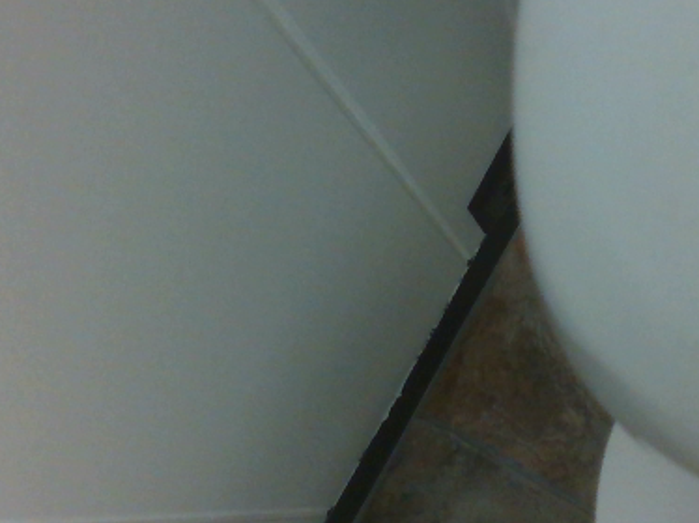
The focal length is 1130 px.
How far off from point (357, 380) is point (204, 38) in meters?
0.316

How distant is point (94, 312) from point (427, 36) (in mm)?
188

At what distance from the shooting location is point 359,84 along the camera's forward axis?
0.420 meters

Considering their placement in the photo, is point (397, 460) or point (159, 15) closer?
point (159, 15)

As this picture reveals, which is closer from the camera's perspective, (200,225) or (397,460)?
(200,225)

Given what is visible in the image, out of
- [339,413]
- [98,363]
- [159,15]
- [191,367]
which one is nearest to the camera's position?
[159,15]

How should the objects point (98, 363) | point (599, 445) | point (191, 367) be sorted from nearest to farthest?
point (98, 363) < point (191, 367) < point (599, 445)

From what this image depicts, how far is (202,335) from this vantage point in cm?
41.1

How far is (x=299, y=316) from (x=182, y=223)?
0.136 meters

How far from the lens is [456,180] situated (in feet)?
1.898

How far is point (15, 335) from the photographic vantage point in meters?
0.311

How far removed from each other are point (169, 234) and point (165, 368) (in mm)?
65

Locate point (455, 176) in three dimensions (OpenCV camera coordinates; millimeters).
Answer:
(54, -43, 572)

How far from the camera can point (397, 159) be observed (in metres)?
0.489

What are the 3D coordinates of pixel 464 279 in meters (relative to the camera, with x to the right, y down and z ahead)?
(0.069, 0.011, 0.683)

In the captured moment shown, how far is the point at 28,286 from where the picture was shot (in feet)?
1.001

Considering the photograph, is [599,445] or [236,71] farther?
[599,445]

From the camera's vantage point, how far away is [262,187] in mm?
393

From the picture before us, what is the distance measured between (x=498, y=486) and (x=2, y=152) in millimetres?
551

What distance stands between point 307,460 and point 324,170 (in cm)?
21.5

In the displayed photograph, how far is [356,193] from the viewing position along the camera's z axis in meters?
0.470

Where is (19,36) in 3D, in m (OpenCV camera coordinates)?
(-0.072, -0.050, 0.254)

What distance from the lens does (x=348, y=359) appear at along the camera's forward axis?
1.884 ft
